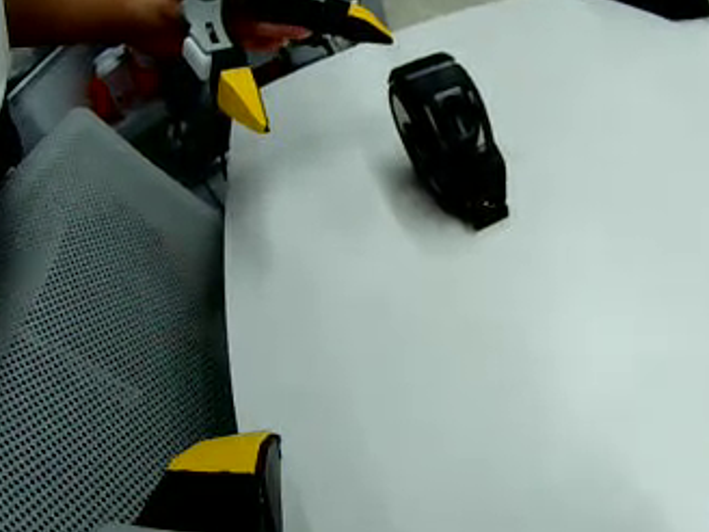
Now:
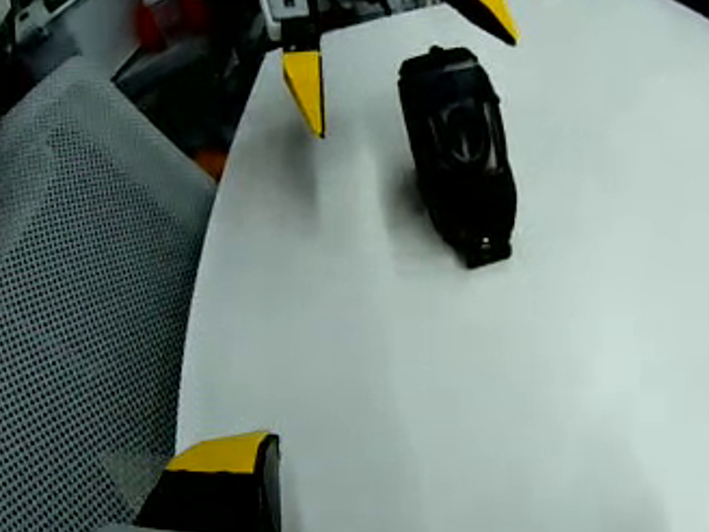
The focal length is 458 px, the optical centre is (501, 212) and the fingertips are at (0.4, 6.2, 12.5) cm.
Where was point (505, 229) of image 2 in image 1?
[500, 193]
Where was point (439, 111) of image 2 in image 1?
[434, 98]
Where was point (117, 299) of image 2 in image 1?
[149, 323]
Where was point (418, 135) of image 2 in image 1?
[414, 125]
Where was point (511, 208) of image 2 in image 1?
[502, 177]
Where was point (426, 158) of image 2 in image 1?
[426, 144]
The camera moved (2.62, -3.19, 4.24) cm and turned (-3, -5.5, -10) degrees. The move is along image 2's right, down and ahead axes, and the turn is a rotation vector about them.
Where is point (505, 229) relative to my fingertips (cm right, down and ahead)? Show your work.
Same point in image 1: (500, 193)
Lens distortion: small
Corrected for the turn = (500, 193) rotated by (3, 5.5, 10) degrees = (549, 173)
Shift in y = 173 - 229 = -56 px
Pixels from centre = 173 - 212 = -39 px
Depth = (focal length * move down - pixels from centre * move ahead) / shift = (458 * (-3.19) - (-39) * 4.24) / (-56) = (-1461.02 - (-165.36)) / (-56) = -1295.66 / (-56) = 23.1 cm
Right of the camera = (x - centre x) * depth / focal length = (505 - 501) * 23.1 / 458 = 0.2 cm
Down from the camera = (y - centre y) * depth / focal length = (229 - 212) * 23.1 / 458 = 0.9 cm
Offset = (right, down, depth) - fingertips = (0.2, 0.9, 23.1) - (0.4, 6.2, 12.5) = (-0.2, -5.3, 10.6) cm
Between the fingers? no
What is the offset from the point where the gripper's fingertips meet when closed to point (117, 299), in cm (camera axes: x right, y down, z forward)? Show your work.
Same point in image 1: (149, 323)
Lens distortion: too large to triangulate
Depth ≈ 20.5 cm
Right of the camera ≈ -23.7 cm
Down from the camera ≈ 5.4 cm
Offset = (right, down, depth) - fingertips = (-23.7, 5.4, 20.5) - (0.4, 6.2, 12.5) = (-24.1, -0.8, 8.0) cm
Between the fingers? no
